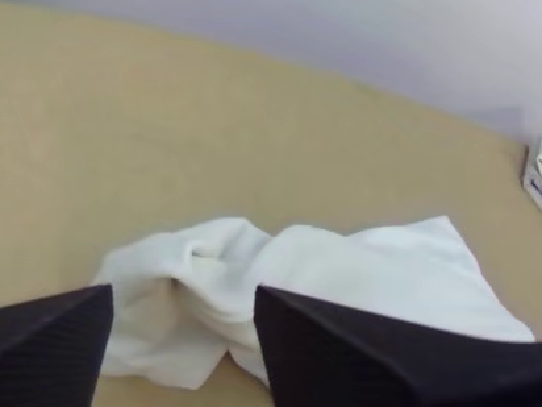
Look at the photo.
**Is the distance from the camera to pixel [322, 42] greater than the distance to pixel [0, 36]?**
yes

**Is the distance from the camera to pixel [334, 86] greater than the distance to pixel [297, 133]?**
yes

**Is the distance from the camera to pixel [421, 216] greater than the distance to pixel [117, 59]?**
yes

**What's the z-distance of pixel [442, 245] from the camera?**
43.9 centimeters

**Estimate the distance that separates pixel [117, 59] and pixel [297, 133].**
19.8 centimeters

